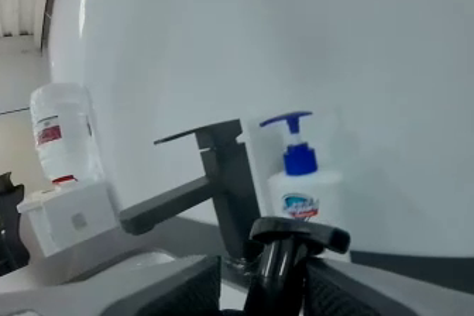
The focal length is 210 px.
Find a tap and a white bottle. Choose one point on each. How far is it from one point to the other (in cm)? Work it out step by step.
Tap: at (227, 184), depth ≈ 22.8 cm
White bottle: at (306, 193), depth ≈ 17.1 cm
Difference in the image plane ≈ 7.5 cm
Depth difference = 22.8 - 17.1 = 5.7 cm
Total distance = √(difference in the image plane² + depth difference²) = √(7.5² + 5.7²) = 9.4 cm
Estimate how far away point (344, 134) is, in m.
0.21
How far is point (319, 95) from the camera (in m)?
0.22
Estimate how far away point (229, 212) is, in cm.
23.2
